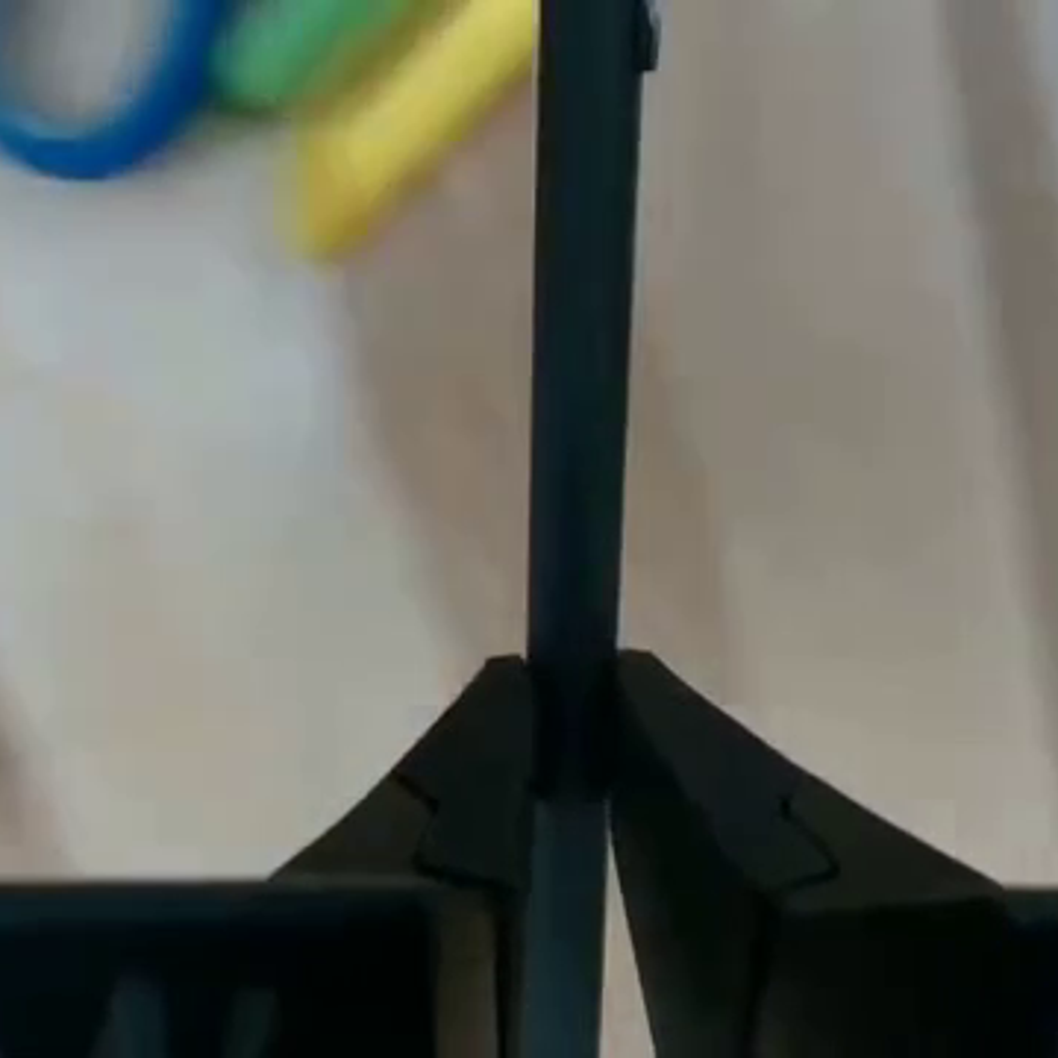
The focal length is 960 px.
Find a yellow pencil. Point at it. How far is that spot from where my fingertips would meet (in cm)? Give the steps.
Where the fingertips would meet: pixel (579, 704), depth ~ 11.0 cm
Yellow pencil: pixel (383, 136), depth ~ 12.4 cm
Ahead = object depth - fingertip depth = 12.4 - 11.0 = 1.4 cm
Right of the fingertips ~ -2.4 cm
Down from the fingertips ~ -7.2 cm
Straight-line distance = sqrt(ahead**2 + right**2 + down**2) = sqrt(1.4**2 + (-2.4)**2 + (-7.2)**2) = 7.7 cm
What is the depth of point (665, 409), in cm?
13.9
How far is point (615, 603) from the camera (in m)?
0.098
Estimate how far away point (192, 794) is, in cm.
17.2
